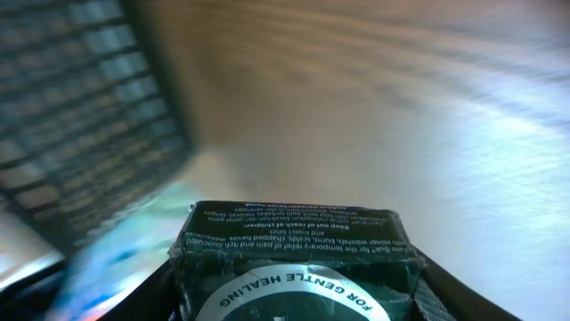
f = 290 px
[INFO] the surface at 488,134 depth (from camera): 14.4 cm
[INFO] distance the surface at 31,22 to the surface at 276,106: 29.0 cm
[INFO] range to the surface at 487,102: 13.7 cm
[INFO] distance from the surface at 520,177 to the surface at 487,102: 4.3 cm
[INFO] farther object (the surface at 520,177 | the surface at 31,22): the surface at 31,22
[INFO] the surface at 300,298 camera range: 7.0 cm
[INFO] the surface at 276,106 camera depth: 26.9 cm
